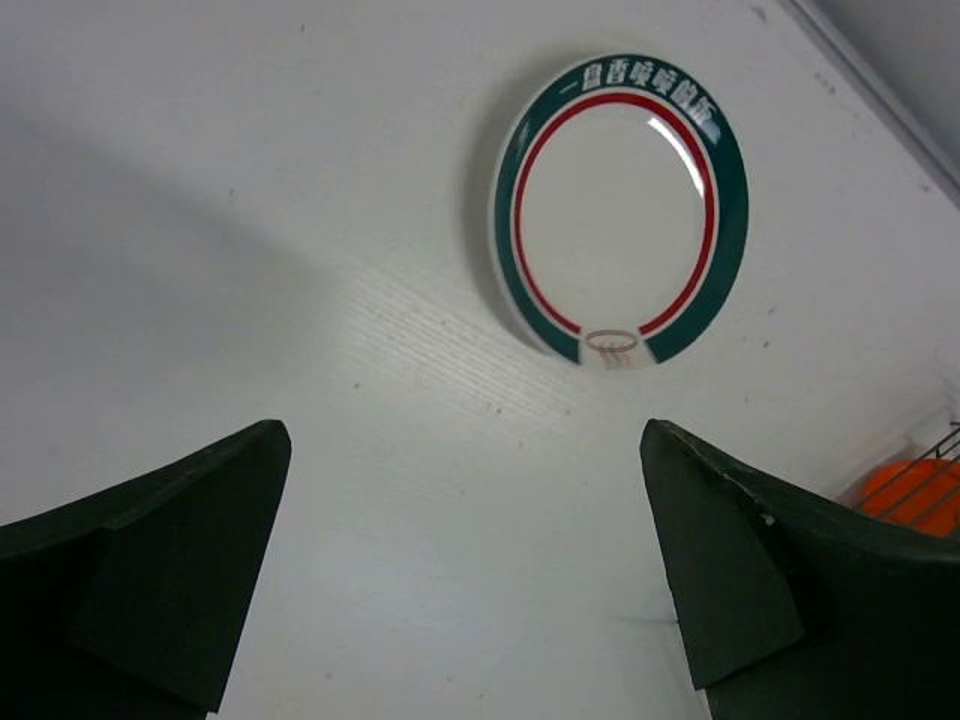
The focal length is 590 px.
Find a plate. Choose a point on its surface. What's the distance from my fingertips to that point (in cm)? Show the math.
Where the fingertips would meet: pixel (457, 425), depth ~ 14.9 cm
Plate: pixel (621, 206), depth ~ 37.9 cm
Forward = object depth - fingertip depth = 37.9 - 14.9 = 23.0 cm
Right of the fingertips ~ 9.8 cm
Down from the fingertips ~ -11.7 cm
Straight-line distance = sqrt(forward**2 + right**2 + down**2) = sqrt(23.0**2 + 9.8**2 + (-11.7)**2) = 27.6 cm
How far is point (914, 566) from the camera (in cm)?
5.5
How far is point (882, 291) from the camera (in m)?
0.497
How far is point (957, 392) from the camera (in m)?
0.560
